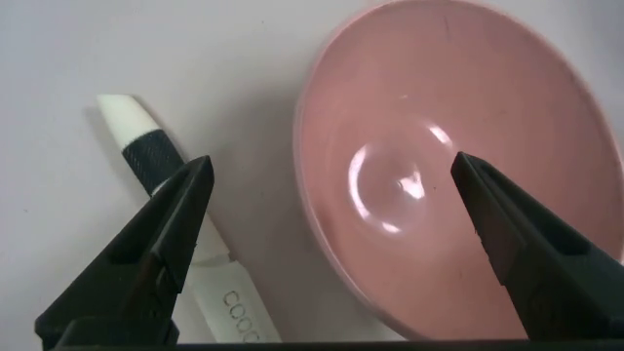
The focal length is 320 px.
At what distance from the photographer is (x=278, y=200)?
16.5cm

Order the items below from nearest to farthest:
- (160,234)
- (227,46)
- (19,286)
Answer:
(160,234), (19,286), (227,46)

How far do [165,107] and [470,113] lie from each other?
0.530 ft

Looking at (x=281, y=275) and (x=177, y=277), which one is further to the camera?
(x=281, y=275)

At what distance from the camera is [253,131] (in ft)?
0.557

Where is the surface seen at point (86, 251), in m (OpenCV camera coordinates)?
(-0.096, 0.030, 0.137)

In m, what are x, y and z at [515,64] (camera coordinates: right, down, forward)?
(0.099, -0.056, 0.153)

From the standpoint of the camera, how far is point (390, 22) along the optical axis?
0.479ft

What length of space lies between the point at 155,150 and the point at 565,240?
0.491 ft

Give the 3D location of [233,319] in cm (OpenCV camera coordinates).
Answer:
(-3.3, 6.0, 14.0)

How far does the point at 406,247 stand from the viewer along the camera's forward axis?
0.579ft

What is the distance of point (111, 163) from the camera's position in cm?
14.7

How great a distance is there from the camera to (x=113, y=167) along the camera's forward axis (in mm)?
147

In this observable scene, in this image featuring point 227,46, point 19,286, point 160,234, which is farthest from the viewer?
point 227,46

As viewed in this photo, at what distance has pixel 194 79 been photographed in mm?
167

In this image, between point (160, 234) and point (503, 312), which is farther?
point (503, 312)

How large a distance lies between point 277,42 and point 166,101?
0.071 metres

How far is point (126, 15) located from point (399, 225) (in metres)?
0.183

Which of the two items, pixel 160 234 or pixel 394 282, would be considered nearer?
pixel 160 234

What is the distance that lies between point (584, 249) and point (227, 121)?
149mm

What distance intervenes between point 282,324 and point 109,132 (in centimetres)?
12.2

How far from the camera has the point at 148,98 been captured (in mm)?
159

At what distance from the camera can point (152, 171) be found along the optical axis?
0.140m
